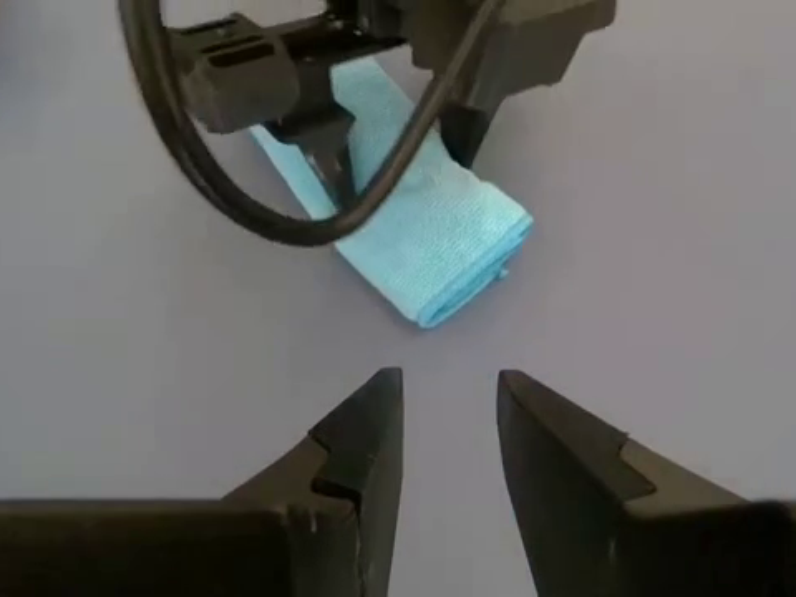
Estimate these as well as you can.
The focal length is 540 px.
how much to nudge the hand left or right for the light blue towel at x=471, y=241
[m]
right by 0.023 m

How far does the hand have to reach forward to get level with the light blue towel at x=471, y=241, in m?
0.138 m

